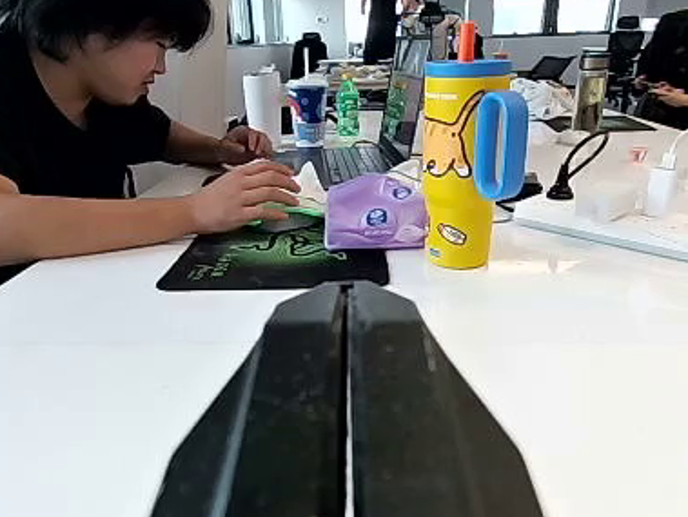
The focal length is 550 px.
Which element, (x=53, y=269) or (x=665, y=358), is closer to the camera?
(x=665, y=358)

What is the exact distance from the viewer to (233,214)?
27.08 inches

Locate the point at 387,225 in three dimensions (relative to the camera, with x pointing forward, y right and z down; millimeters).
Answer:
(637, 51, -38)

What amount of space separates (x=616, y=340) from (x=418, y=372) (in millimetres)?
427

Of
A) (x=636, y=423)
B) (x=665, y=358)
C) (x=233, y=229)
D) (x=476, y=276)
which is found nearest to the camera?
(x=636, y=423)

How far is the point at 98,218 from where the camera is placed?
644mm

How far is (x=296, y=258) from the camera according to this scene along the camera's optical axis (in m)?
0.626

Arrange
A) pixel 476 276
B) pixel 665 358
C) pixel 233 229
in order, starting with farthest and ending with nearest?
pixel 233 229, pixel 476 276, pixel 665 358

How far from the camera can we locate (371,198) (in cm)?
64.0

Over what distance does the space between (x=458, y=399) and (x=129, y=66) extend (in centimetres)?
86.1

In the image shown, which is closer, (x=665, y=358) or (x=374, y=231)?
(x=665, y=358)

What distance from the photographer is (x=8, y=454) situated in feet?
1.076

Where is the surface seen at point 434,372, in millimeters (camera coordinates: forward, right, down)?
(67, 11, 14)

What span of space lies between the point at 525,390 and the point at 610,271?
0.845 feet

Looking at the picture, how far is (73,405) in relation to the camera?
0.371 metres

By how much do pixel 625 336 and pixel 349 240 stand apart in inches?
12.04

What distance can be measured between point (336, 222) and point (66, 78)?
18.78 inches

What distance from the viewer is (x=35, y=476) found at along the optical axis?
309mm

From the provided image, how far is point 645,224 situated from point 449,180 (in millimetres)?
247

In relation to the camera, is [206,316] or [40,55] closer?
[206,316]

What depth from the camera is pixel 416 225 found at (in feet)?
2.091

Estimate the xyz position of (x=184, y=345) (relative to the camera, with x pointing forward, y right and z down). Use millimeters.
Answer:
(444, -130, 71)

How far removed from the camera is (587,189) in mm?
647
